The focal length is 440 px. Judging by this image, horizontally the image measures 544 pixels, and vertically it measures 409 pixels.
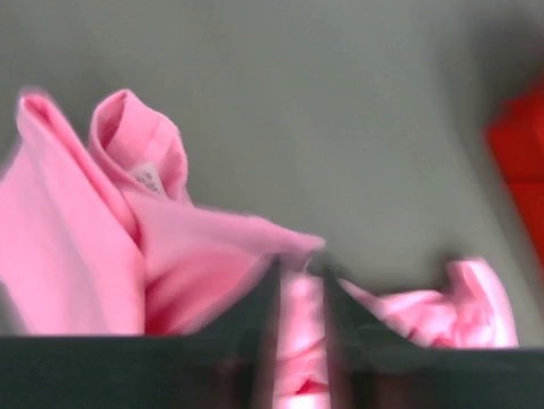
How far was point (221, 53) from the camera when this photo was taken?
12.12 inches

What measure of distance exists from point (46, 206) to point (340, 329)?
0.179m

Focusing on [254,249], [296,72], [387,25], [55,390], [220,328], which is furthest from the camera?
[387,25]

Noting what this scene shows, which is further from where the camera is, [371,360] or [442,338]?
[442,338]

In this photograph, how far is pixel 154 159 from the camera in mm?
231

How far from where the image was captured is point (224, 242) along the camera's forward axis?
0.647ft

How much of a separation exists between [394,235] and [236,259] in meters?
0.213

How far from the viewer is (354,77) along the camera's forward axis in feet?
1.179

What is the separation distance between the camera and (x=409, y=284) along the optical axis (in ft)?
1.251

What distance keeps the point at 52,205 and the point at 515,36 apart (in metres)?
0.478

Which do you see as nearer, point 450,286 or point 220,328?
point 220,328

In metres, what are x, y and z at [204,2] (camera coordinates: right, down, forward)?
(-0.045, -0.137, 0.303)

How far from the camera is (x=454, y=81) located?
41.4 centimetres

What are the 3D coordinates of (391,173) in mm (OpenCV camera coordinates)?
(103, -27, 375)

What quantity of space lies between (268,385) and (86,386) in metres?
0.062

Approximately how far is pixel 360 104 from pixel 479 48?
17.0 centimetres

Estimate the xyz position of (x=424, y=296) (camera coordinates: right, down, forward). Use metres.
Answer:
(0.128, 0.077, 0.360)

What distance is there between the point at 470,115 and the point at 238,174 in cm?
25.4

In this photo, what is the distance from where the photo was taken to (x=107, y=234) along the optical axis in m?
0.202

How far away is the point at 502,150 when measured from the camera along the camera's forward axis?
42.0 cm

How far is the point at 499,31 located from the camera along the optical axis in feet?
1.469

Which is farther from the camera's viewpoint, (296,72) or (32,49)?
(296,72)

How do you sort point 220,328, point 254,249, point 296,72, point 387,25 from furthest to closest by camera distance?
point 387,25 > point 296,72 > point 254,249 > point 220,328
